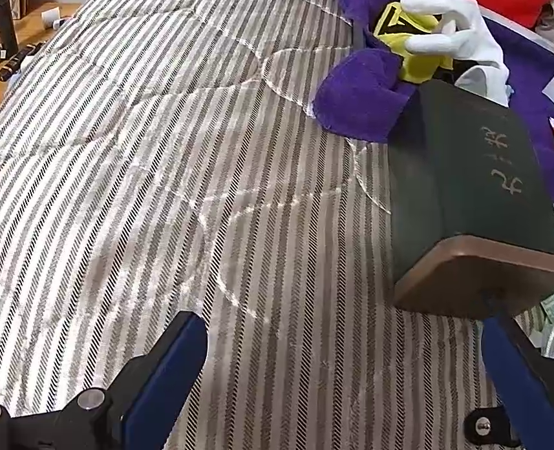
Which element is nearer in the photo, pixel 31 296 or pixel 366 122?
pixel 31 296

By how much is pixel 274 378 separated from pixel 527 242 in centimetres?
13.2

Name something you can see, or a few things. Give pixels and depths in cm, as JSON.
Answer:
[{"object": "purple towel", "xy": [363, 91], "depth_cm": 23.3}, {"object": "white glove", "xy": [455, 33], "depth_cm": 25.1}, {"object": "bedspread", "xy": [124, 181], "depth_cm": 20.9}]

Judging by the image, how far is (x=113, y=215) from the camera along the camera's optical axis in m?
0.196

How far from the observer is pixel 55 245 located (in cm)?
18.1

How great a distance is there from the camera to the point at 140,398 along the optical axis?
0.079 metres

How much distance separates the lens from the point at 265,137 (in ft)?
0.792

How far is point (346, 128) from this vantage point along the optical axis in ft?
0.822

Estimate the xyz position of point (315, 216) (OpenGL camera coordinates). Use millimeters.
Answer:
(22, 5, -221)

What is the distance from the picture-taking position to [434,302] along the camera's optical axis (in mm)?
187

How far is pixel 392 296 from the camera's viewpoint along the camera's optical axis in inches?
7.95

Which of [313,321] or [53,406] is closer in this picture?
[53,406]

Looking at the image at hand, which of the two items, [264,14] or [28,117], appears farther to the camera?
[264,14]

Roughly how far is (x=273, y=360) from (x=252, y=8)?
0.293 m

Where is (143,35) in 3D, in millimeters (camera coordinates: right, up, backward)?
(-109, 144, -274)

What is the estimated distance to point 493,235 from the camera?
0.504 ft

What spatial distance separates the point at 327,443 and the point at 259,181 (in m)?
0.143

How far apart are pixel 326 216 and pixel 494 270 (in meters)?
0.098
